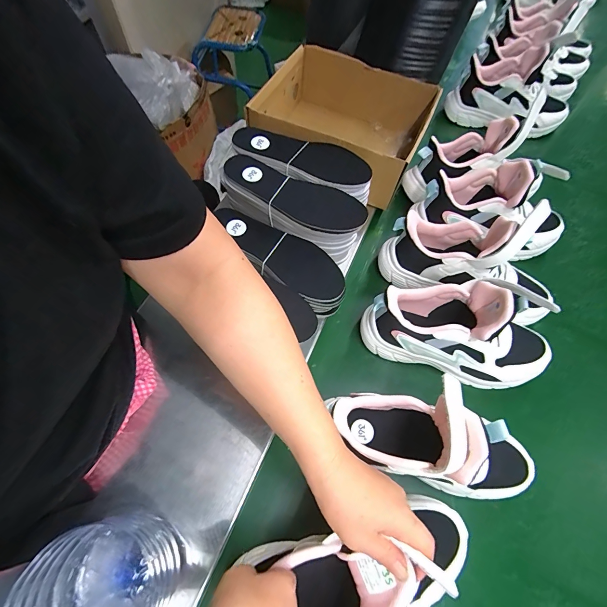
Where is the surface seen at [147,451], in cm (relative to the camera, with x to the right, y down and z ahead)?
(-17.2, 16.3, 37.0)

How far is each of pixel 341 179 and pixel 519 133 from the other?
27.8 cm

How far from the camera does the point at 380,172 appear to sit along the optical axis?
19.99 inches

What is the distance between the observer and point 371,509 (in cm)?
25.0

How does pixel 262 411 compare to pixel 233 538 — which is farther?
pixel 233 538

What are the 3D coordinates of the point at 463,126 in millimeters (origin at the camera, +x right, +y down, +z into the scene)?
(342, -377, 714)

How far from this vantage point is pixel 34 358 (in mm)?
181

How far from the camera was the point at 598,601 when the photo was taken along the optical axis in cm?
36.0

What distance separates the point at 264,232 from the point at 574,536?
20.84 inches

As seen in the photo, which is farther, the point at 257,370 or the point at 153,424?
the point at 153,424

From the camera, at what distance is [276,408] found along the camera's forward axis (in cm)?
26.4

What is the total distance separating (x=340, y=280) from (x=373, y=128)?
0.378 meters

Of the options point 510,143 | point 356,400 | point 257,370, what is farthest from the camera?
point 510,143

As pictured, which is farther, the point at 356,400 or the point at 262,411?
the point at 356,400

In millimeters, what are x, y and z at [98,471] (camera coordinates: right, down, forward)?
(-228, 187, 371)

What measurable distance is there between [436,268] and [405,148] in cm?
29.5

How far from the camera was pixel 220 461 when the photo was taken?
37.0 cm

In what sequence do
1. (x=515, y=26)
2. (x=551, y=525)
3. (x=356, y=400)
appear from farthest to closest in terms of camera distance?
1. (x=515, y=26)
2. (x=551, y=525)
3. (x=356, y=400)

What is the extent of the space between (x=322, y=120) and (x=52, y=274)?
641 millimetres

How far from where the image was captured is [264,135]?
1.638 feet

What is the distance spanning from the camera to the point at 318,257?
451mm

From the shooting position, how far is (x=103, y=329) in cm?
22.9

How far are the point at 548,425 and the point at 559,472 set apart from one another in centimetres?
5.6
